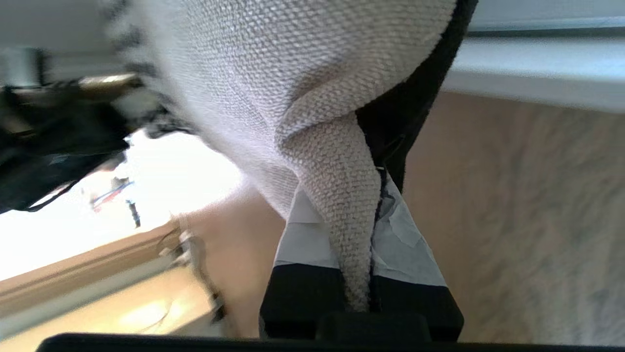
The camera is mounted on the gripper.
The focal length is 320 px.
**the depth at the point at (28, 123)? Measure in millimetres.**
294

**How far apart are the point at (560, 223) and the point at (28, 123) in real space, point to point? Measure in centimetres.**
46.7

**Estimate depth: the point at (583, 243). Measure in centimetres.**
23.3

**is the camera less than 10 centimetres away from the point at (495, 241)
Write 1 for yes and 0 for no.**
0

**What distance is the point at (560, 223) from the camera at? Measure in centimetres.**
24.0

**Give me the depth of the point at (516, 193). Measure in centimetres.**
25.8

